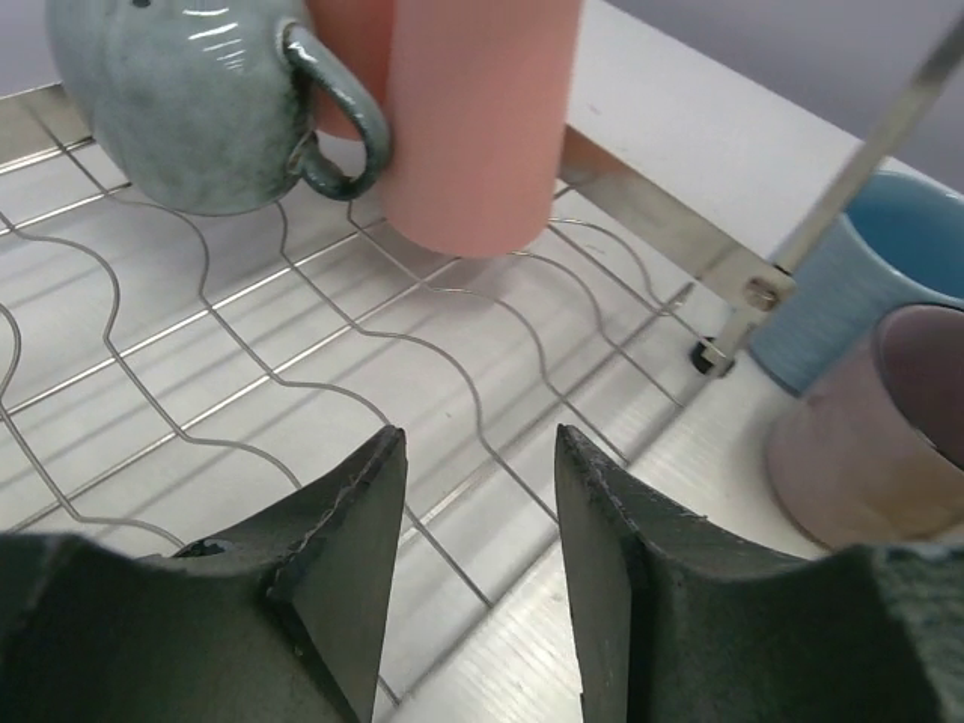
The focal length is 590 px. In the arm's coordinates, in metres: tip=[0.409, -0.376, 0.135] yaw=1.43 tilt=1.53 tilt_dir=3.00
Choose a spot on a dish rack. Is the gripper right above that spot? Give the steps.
Dish rack: pixel (663, 211)
Spot straight below the gripper: (439, 578)
Offset right in the image ~ 0.089 m
Offset up in the image ~ 0.153 m
Image right, in the arm's axes = (cos(yaw), sin(yaw)) = (cos(1.43), sin(1.43)) = (0.140, 0.990)
Image up, in the arm's axes = (-sin(yaw), cos(yaw)) = (-0.990, 0.140)
Move = offset right * image right + offset up * image up = 0.089 * (0.140, 0.990) + 0.153 * (-0.990, 0.140) = (-0.139, 0.110) m
New position = tip + move = (0.409, -0.376) + (-0.139, 0.110) = (0.270, -0.266) m
Length of the move = sqrt((-0.139)**2 + 0.110**2) = 0.177 m
Lined up (within 0.02 m)? 0.177 >= 0.02, so no
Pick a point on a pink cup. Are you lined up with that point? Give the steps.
Pink cup: pixel (475, 121)
Spot straight below the gripper: (439, 578)
Offset right in the image ~ -0.006 m, ignoring height (the point only appears right of the landing spot because of the viewpoint)
Offset up in the image ~ 0.129 m
Image right, in the arm's axes = (cos(yaw), sin(yaw)) = (cos(1.43), sin(1.43)) = (0.140, 0.990)
Image up, in the arm's axes = (-sin(yaw), cos(yaw)) = (-0.990, 0.140)
Move = offset right * image right + offset up * image up = -0.006 * (0.140, 0.990) + 0.129 * (-0.990, 0.140) = (-0.129, 0.012) m
New position = tip + move = (0.409, -0.376) + (-0.129, 0.012) = (0.280, -0.364) m
Length of the move = sqrt((-0.129)**2 + 0.012**2) = 0.130 m
Lined up (within 0.02 m)? 0.130 >= 0.02, so no
